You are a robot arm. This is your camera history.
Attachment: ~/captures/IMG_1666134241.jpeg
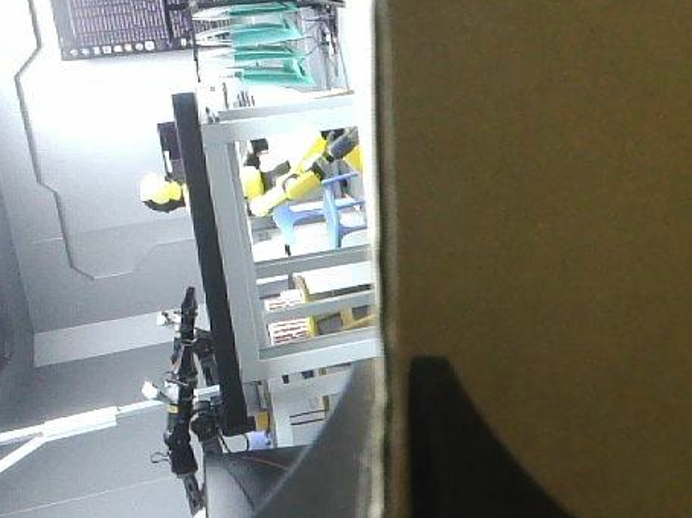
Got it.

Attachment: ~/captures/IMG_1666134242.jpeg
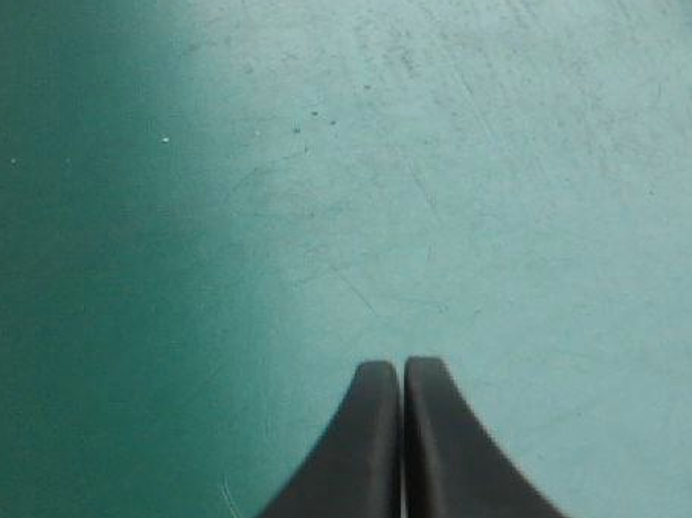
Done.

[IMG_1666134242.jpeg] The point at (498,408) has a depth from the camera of 26cm.
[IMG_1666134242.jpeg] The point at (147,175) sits 32cm from the camera.
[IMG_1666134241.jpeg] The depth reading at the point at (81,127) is 498cm.
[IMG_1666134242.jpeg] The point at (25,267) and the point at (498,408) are 18cm apart.
